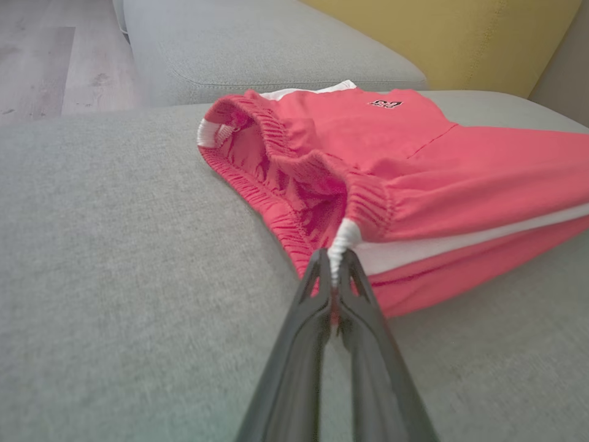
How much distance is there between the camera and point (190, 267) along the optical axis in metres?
0.159

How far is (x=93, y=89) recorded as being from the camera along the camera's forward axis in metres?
1.173

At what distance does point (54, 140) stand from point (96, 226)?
0.108 metres

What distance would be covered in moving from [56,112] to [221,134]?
1.087m

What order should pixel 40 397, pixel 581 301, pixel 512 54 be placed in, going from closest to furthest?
1. pixel 40 397
2. pixel 581 301
3. pixel 512 54

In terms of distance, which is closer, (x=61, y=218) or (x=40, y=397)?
(x=40, y=397)

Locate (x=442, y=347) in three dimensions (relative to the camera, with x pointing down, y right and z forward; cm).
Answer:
(6.0, 7.1, 13.3)

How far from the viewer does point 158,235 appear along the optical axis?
17.3 centimetres

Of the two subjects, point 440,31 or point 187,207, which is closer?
point 187,207

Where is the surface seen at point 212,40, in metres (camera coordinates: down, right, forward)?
(-0.318, -0.142, 0.556)

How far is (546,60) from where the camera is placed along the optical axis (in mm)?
672

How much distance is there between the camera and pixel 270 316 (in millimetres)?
141

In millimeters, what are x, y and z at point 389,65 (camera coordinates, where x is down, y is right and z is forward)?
(-324, 197, 616)

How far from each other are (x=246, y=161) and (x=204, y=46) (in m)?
0.420

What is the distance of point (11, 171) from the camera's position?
20.5cm

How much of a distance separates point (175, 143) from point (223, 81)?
0.289 meters

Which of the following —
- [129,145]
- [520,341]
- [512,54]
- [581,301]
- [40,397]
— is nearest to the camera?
[40,397]

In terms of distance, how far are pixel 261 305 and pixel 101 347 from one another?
0.066m

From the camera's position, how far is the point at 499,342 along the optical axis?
0.136 m

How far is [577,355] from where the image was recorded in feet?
0.438

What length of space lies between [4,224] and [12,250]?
23mm

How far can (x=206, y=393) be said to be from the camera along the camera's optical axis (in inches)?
4.58

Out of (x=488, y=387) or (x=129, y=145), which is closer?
(x=488, y=387)
